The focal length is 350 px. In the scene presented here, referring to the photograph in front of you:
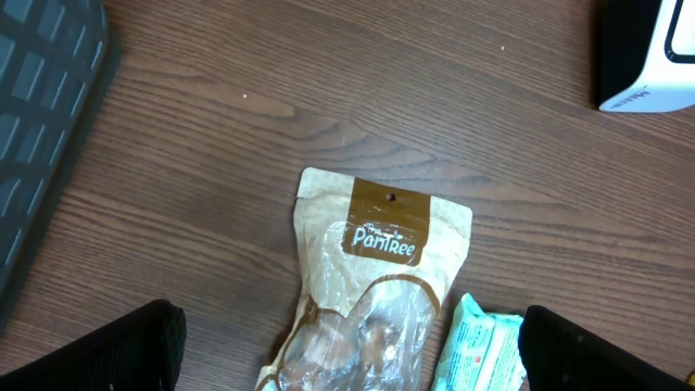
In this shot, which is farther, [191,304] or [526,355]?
[191,304]

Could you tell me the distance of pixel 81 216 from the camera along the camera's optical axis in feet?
0.936

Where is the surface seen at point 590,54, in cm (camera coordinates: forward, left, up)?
(33.8, -23.4, 13.7)

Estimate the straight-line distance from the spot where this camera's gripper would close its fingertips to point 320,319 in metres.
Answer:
0.184

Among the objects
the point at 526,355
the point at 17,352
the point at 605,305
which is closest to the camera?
the point at 526,355

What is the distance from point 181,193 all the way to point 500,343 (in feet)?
0.956

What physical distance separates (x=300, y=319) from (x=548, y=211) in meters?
0.245

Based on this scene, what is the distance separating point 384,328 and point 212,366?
0.148 m

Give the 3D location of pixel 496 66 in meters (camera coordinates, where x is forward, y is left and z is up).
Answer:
(0.327, -0.138, 0.121)

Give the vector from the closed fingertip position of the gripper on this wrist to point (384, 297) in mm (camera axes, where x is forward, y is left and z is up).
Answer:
(189, -30, -47)

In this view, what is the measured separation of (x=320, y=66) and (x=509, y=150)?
0.188 meters

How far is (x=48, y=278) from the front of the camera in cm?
28.1

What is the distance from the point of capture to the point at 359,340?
0.905ft

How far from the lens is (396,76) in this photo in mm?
317

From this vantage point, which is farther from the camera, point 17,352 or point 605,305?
point 605,305

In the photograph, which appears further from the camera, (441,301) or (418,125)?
(418,125)

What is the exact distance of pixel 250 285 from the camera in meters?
0.298

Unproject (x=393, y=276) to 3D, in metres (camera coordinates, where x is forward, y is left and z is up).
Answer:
(0.286, -0.036, -0.065)

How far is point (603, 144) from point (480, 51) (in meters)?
0.149

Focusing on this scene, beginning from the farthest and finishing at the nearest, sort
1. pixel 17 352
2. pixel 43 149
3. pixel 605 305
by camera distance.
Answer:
pixel 605 305
pixel 17 352
pixel 43 149

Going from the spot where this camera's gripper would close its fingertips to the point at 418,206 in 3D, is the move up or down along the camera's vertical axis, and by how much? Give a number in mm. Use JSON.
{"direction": "up", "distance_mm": 25}

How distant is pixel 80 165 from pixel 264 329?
0.203m

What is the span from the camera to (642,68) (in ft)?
0.912

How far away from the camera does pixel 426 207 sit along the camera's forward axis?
0.989 feet

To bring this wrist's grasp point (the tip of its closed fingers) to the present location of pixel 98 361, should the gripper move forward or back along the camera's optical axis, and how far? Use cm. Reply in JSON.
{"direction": "back", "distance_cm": 2.9}

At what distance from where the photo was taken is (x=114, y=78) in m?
0.291

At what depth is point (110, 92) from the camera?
29.0 centimetres
